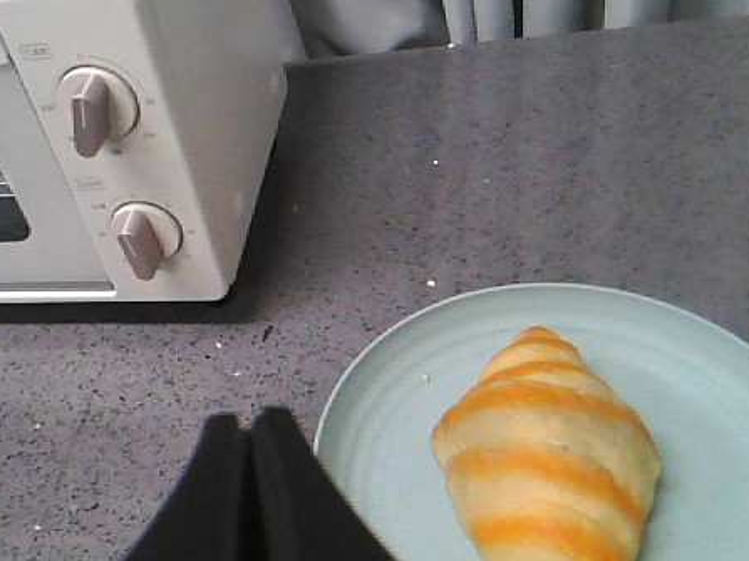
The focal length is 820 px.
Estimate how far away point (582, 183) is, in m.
0.486
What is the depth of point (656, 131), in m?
0.508
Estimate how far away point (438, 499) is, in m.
0.350
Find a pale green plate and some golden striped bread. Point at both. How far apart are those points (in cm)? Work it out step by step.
Pale green plate: pixel (402, 434), depth ≈ 37.6 cm
Golden striped bread: pixel (550, 496), depth ≈ 29.9 cm
Gap across the image ≈ 4.0 cm
Depth gap = 37.6 − 29.9 = 7.7 cm
Distance = √(gap across the image² + depth gap²) = √(4.0² + 7.7²) = 8.7 cm
